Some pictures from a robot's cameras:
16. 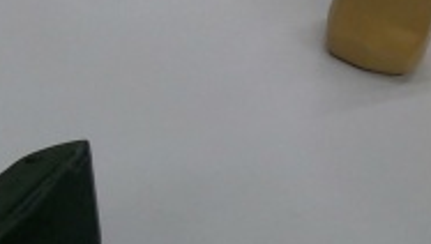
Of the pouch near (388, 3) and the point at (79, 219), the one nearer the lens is the point at (79, 219).
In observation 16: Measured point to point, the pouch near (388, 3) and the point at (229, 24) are 105 millimetres apart.
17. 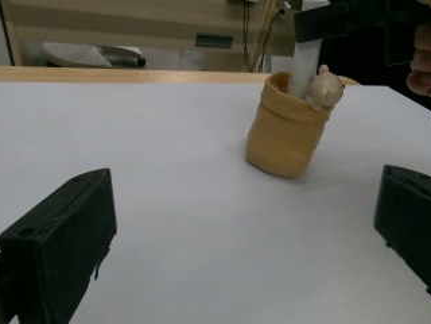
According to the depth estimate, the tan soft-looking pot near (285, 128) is 258 millimetres from the camera.
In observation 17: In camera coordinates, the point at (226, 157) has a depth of 294 millimetres.
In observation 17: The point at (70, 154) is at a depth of 251 millimetres.
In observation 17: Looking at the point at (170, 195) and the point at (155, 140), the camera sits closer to the point at (170, 195).
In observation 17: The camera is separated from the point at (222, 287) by 182 millimetres.
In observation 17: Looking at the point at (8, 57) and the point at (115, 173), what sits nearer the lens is the point at (115, 173).
